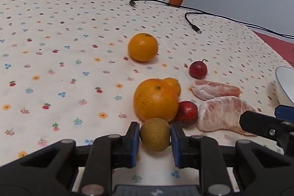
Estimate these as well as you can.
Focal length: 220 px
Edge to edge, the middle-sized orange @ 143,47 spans 1.6 inches.
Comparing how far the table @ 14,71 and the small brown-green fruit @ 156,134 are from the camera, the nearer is the small brown-green fruit.
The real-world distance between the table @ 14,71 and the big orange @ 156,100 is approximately 5.9 inches.
